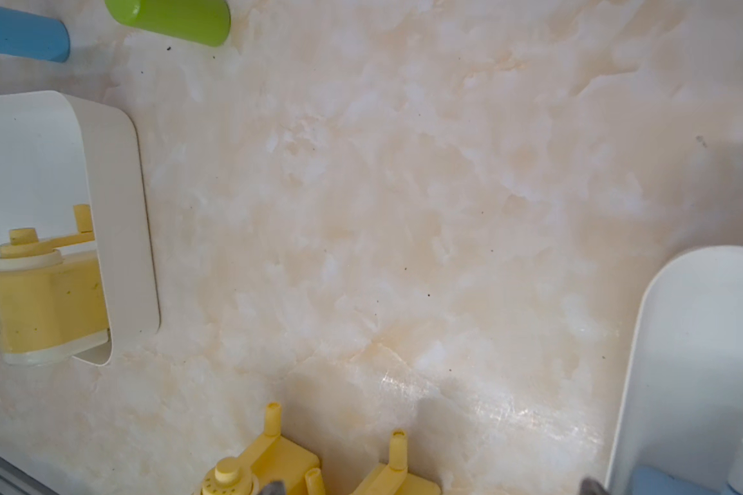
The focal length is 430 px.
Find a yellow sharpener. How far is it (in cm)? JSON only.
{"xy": [43, 286], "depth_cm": 28.4}
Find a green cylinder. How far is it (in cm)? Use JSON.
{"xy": [155, 1], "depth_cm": 22.7}
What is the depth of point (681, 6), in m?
0.17
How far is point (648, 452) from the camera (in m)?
0.21
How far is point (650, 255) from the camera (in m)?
0.20
